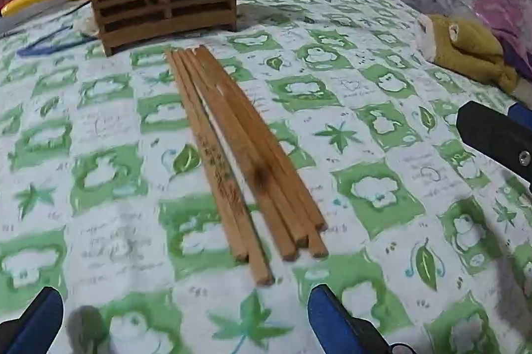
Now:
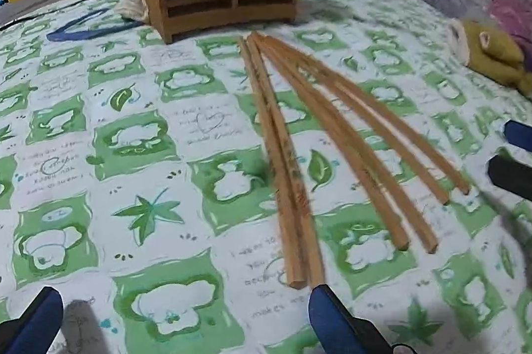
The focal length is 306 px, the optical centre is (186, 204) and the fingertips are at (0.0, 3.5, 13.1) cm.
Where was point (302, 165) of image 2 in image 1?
[170, 158]
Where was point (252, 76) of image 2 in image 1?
[163, 81]
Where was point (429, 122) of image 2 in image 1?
[349, 114]
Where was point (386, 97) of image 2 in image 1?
[301, 91]
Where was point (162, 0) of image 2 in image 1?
[99, 18]
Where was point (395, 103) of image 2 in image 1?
[311, 97]
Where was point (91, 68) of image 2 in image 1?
[39, 80]
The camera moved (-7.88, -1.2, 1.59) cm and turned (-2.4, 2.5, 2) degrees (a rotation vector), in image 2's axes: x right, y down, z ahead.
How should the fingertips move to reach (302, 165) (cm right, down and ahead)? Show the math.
In image 1: (170, 158)
Lens distortion: small
Corrected for the turn = (170, 158) rotated by (2.4, -2.5, -2) degrees = (155, 145)
Disparity in x = 155 − 302 = -147 px
Pixels from centre = 155 − 186 = -31 px
Depth = (focal length × move right − pixels from centre × move ahead) / disparity = (306 × (-7.88) − (-31) × 1.59) / (-147) = (-2411.28 − (-49.29)) / (-147) = -2361.99 / (-147) = 16.1 cm
Right of the camera ≈ 6.5 cm
Down from the camera ≈ -2.2 cm
Offset = (right, down, depth) − fingertips = (6.5, -2.2, 16.1) − (0.0, 3.5, 13.1) = (6.5, -5.7, 3.0) cm
If I closed now, would that point be between the fingertips? no
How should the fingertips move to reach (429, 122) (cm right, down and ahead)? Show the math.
In image 1: (349, 114)
Lens distortion: too large to triangulate
Depth ≈ 16.7 cm
Right of the camera ≈ 17.9 cm
Down from the camera ≈ -6.1 cm
Offset = (right, down, depth) − fingertips = (17.9, -6.1, 16.7) − (0.0, 3.5, 13.1) = (17.9, -9.6, 3.6) cm
If I closed now, would that point be between the fingertips? no
